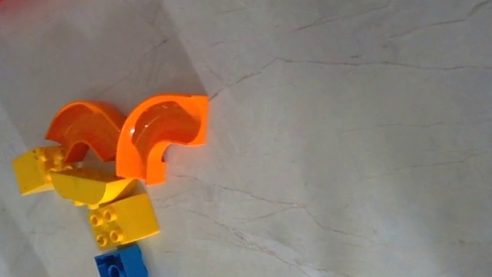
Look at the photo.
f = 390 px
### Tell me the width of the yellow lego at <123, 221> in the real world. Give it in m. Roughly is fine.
About 0.03 m across.

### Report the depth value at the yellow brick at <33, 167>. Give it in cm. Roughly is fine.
32 cm from the camera.

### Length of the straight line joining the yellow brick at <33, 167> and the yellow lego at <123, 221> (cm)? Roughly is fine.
About 10 cm apart.

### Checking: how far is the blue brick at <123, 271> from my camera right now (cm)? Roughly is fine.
Maybe 30 cm.

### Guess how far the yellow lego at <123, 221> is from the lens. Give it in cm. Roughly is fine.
It's roughly 29 cm from the lens.

